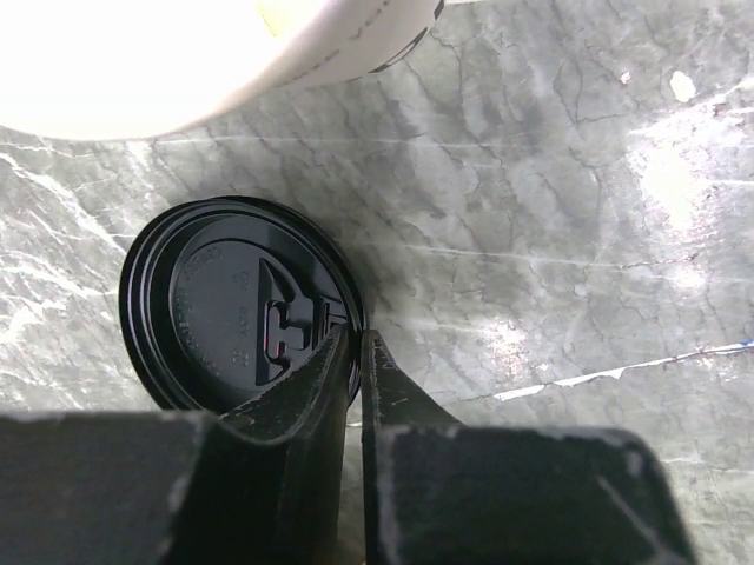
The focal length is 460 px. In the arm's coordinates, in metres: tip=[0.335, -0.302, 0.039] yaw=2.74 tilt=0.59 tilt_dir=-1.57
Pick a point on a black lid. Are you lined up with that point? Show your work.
Black lid: pixel (237, 285)
Going straight down, the gripper lands at: (377, 310)
Offset right in the picture ≈ -0.047 m
Offset up in the picture ≈ 0.011 m
Picture right, in the arm's axes = (cos(yaw), sin(yaw)) = (cos(2.74), sin(2.74)) = (-0.920, 0.391)
Picture up, in the arm's axes = (-sin(yaw), cos(yaw)) = (-0.391, -0.920)
Move = offset right × picture right + offset up × picture up = -0.047 × (-0.920, 0.391) + 0.011 × (-0.391, -0.920) = (0.039, -0.028) m
New position = tip + move = (0.335, -0.302) + (0.039, -0.028) = (0.374, -0.330) m
Distance to move = √(0.039² + (-0.028)²) = 0.048 m
Lined up (within 0.02 m)? 0.048 ≥ 0.02, so no
